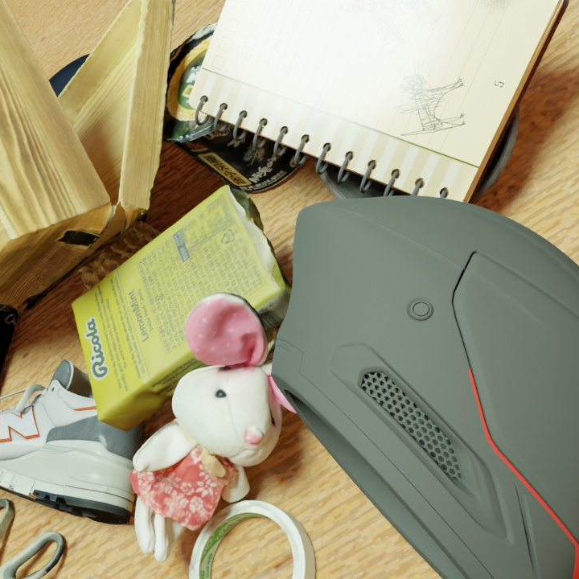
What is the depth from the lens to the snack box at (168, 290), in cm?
57.6
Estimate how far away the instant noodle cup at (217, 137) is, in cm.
67.3
